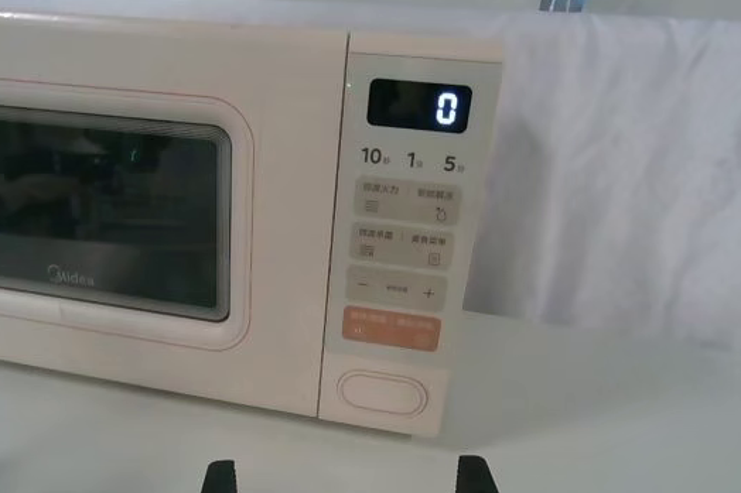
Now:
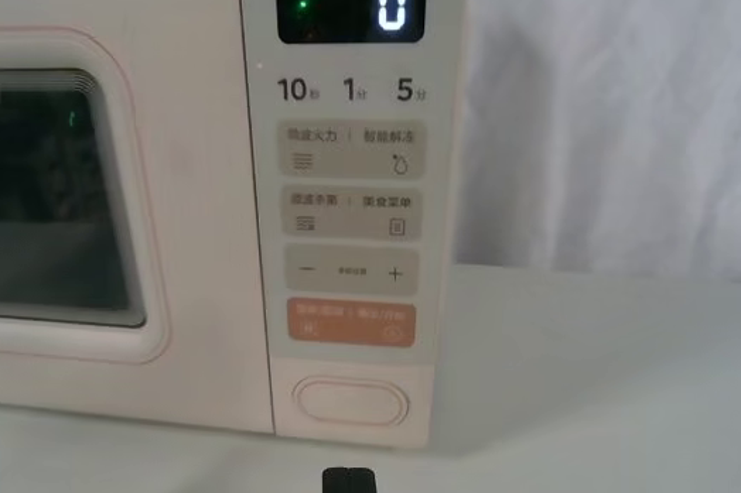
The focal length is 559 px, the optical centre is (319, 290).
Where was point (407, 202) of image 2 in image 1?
[443, 242]
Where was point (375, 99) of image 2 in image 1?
[428, 168]
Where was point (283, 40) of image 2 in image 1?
[369, 122]
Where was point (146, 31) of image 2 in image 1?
[273, 106]
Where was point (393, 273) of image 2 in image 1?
[427, 293]
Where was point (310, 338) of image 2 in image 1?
[358, 338]
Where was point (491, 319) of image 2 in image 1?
[489, 355]
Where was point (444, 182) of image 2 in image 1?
[471, 230]
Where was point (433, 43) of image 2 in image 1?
[471, 136]
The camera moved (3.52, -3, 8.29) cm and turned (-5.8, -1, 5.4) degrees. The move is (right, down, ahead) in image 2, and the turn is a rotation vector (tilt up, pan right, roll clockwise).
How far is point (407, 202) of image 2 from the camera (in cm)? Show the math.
Same point in image 1: (443, 242)
Lens distortion: small
Without the rotation = (443, 242) rotated by (5.8, 1, -5.4) degrees = (447, 172)
Shift in x = 447 - 407 = 40 px
Pixels from centre = 447 - 319 = 128 px
Depth = (focal length × move right - pixels from centre × move ahead) / shift = (559 × 3.52 - 128 × 8.29) / 40 = (1967.68 - 1061.12) / 40 = 906.56 / 40 = 22.7 cm
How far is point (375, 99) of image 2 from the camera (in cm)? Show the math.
Same point in image 1: (428, 168)
Lens distortion: small
Without the rotation = (428, 168) rotated by (5.8, 1, -5.4) degrees = (426, 96)
Shift in x = 426 - 375 = 51 px
Pixels from centre = 426 - 319 = 107 px
Depth = (focal length × move right - pixels from centre × move ahead) / shift = (559 × 3.52 - 107 × 8.29) / 51 = (1967.68 - 887.03) / 51 = 1080.65 / 51 = 21.2 cm
